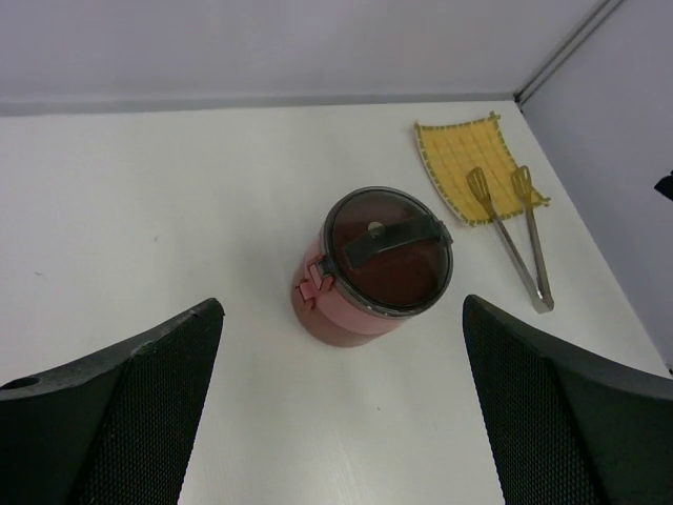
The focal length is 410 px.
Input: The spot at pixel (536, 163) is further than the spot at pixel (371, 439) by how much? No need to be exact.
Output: 33 centimetres
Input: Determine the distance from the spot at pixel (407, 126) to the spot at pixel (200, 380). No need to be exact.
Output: 71 centimetres
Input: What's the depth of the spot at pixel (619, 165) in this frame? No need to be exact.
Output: 80 centimetres
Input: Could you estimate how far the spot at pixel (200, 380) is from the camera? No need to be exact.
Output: 13 centimetres
